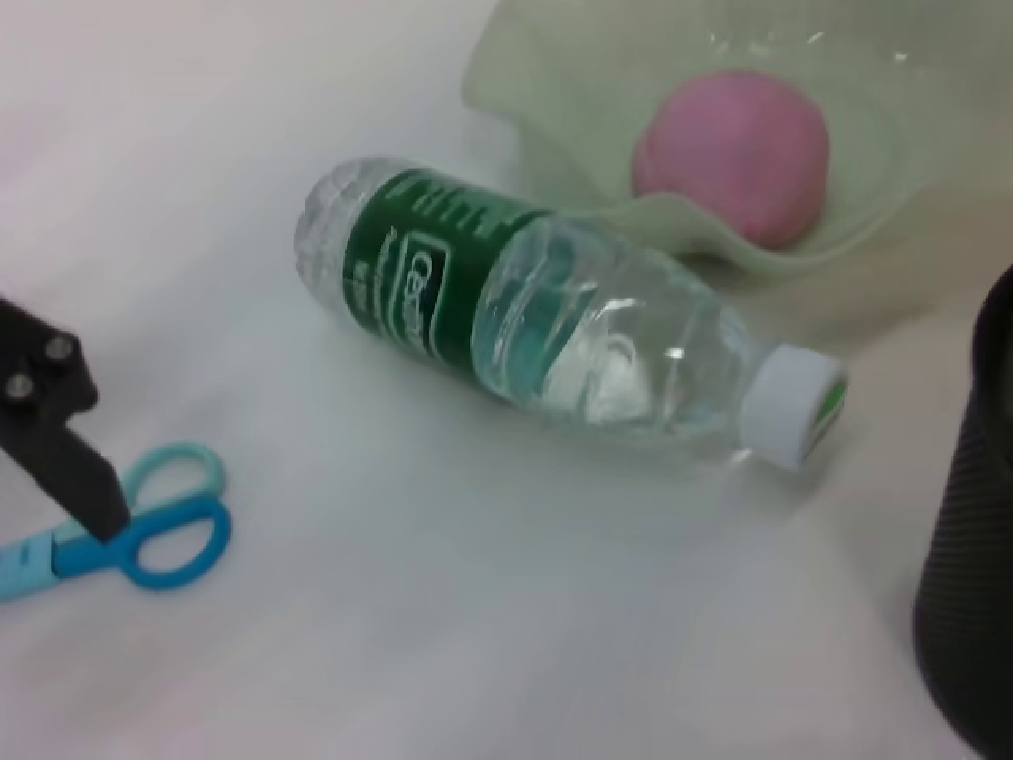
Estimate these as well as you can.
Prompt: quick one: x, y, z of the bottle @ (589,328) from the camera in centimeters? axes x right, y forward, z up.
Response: [2.0, 26.3, 1.5]

